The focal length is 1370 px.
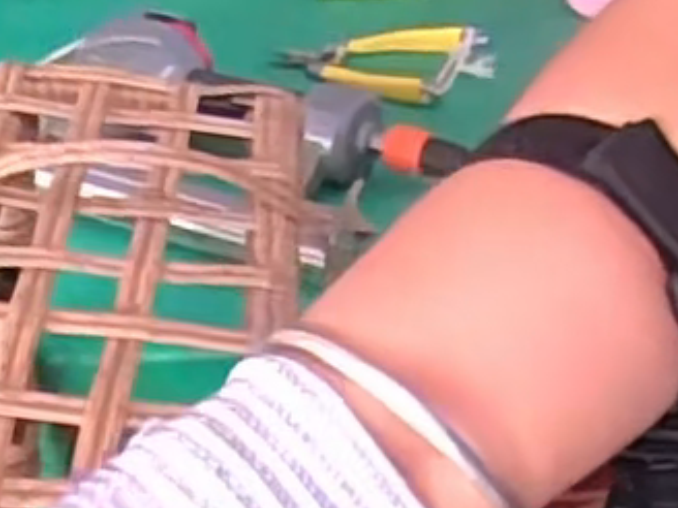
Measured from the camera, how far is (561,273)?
0.995 feet

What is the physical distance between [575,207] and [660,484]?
76 millimetres

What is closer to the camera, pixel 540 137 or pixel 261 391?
pixel 261 391

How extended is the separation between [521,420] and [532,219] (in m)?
0.046

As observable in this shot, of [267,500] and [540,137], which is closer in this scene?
[267,500]

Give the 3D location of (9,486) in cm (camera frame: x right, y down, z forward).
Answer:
(-9.2, 6.5, 38.9)

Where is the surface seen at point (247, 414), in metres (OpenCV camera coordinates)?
(-0.018, 0.032, 0.279)

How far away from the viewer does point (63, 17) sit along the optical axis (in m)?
1.013

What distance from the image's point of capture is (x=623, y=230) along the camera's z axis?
1.037ft

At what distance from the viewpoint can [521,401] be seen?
0.297 meters

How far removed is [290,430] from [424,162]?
0.487 metres

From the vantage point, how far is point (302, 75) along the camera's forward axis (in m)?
0.885

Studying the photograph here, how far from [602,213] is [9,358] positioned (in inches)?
8.15

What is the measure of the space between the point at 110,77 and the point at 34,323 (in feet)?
0.562

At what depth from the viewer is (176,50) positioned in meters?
0.832

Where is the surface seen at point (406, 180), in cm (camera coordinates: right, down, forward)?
(3.7, -4.0, 74.7)

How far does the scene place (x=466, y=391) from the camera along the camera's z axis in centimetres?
29.2

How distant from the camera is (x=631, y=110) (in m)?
0.336

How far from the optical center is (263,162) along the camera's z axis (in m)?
0.551

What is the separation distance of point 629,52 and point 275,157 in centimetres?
22.6
